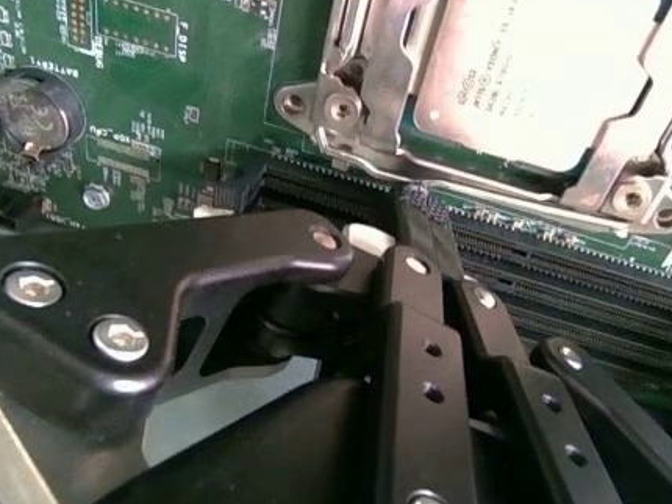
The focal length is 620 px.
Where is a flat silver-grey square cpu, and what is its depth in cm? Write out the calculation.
Location: (552, 54)
Edge pixels: (441, 27), (644, 86)
Size in pixels = sqrt((644 - 441)^2 + (86 - 27)^2) = 211 px
Real size: about 4.3 cm
Depth = focal length * real size / size in pixels = 620 * 4.3 / 211 = 12.6 cm
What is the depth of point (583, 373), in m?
0.12
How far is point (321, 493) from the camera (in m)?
0.07
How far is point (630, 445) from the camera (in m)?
0.10
